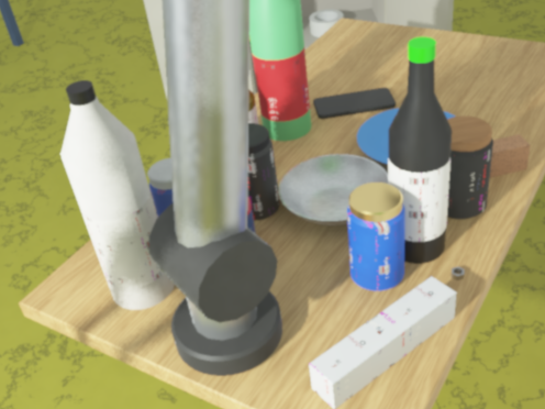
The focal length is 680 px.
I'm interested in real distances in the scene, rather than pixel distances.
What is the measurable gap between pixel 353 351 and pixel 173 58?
1.215 ft

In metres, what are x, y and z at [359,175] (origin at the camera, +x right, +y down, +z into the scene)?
(0.136, -0.045, 1.061)

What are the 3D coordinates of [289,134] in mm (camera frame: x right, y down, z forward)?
(30, -122, 1189)

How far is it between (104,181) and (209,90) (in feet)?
0.717

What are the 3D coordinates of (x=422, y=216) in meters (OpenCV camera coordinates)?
(0.191, 0.015, 0.865)

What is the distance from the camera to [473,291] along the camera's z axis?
34.03 inches

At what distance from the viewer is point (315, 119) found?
1243 millimetres

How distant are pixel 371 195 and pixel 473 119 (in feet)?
0.708

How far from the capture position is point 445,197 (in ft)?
2.843

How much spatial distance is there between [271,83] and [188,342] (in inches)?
19.69

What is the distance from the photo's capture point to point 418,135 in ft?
2.625

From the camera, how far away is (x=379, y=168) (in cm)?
103.7

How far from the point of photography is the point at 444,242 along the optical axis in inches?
36.23

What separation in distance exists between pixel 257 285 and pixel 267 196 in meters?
0.266

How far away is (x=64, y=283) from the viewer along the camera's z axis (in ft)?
3.167

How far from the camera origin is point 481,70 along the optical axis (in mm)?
1315

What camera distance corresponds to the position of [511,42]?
1.394 m

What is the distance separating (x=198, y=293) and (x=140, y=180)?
7.15 inches
